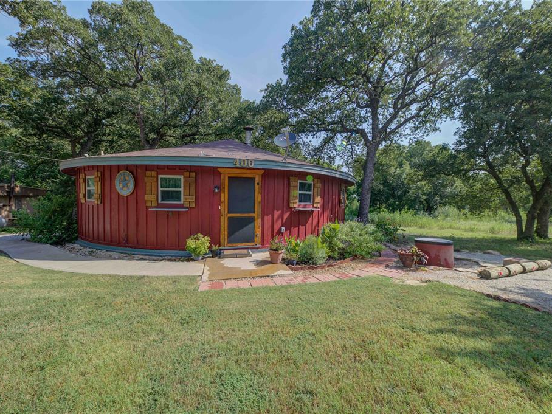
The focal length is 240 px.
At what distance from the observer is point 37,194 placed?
44.9ft

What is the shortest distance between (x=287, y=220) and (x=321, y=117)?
868cm

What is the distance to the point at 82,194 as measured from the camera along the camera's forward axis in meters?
7.14

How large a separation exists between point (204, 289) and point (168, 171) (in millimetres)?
3388

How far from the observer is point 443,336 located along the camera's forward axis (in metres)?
2.56

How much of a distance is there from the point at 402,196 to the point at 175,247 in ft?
65.4

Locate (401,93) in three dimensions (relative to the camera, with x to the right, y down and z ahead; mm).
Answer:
(6290, -5675, 12071)

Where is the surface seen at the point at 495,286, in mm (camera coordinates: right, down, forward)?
(3913, 1410, 4297)

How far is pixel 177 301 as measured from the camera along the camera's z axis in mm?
3341

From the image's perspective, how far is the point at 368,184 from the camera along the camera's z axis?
40.6 ft

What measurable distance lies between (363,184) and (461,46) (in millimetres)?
6917

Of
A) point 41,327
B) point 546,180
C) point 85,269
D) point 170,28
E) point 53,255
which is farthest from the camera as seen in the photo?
point 170,28

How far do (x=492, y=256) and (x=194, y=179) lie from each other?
869cm

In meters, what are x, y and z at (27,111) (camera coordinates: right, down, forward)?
(-13.04, -5.01, 12.67)

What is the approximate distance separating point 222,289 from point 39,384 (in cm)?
222

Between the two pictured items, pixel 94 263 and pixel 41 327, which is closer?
pixel 41 327

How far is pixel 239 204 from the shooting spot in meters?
6.26

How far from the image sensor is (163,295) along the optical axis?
356 cm

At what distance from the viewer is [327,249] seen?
5713 millimetres

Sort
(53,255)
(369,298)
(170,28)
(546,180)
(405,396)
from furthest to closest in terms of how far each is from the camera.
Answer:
1. (170,28)
2. (546,180)
3. (53,255)
4. (369,298)
5. (405,396)

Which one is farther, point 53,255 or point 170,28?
point 170,28

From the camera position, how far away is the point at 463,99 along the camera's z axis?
978cm
